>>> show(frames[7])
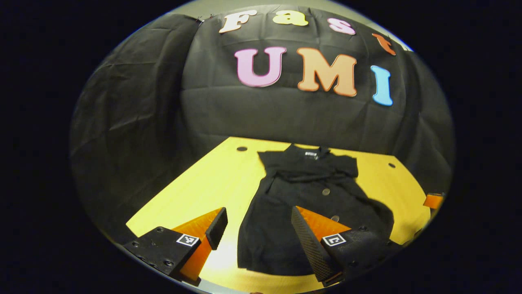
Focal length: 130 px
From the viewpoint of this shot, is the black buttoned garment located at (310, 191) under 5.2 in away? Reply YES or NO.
NO
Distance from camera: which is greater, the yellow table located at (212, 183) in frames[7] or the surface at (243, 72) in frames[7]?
The surface at (243, 72) in frames[7]
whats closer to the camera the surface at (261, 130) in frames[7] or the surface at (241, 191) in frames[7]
The surface at (241, 191) in frames[7]
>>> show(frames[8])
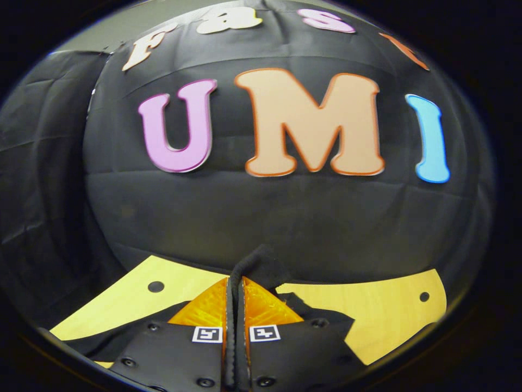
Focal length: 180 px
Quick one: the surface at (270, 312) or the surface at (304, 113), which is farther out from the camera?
The surface at (304, 113)
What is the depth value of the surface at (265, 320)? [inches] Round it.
Roughly 3 in
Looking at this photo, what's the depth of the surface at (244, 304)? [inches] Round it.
Roughly 4 in
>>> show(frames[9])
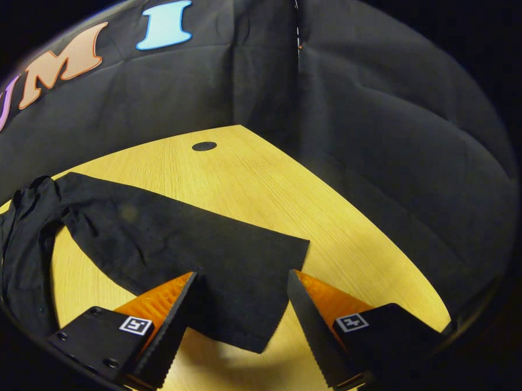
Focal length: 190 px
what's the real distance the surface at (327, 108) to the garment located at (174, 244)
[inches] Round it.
Roughly 28 in
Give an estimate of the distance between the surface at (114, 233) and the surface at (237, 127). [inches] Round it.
Roughly 19 in
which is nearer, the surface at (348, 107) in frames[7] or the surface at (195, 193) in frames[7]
The surface at (195, 193) in frames[7]
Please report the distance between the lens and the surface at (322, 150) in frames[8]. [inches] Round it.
Roughly 16 in
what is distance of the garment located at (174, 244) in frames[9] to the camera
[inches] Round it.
Roughly 7 in
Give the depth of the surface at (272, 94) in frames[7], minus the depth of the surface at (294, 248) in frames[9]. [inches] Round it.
20 in
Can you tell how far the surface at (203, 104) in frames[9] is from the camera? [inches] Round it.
Roughly 20 in
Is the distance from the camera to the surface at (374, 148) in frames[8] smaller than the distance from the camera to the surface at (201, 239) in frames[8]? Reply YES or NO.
YES
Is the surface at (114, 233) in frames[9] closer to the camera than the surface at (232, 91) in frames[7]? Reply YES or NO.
YES
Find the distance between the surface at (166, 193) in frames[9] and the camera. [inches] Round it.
Roughly 10 in
